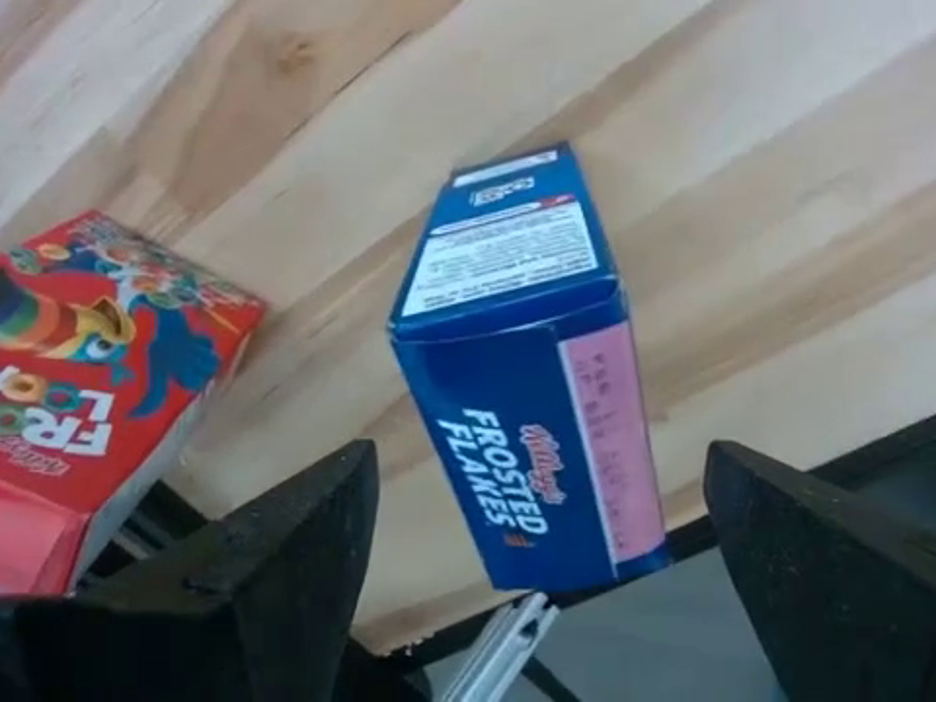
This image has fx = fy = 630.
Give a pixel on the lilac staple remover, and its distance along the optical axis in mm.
I can't see the lilac staple remover here.
Where in the image do you see the blue cereal box, and how far from the camera (in mm)?
(531, 371), 115 millimetres
Give a pixel on the red box, and its distance along the optical axis in mm.
(36, 418), 153 millimetres
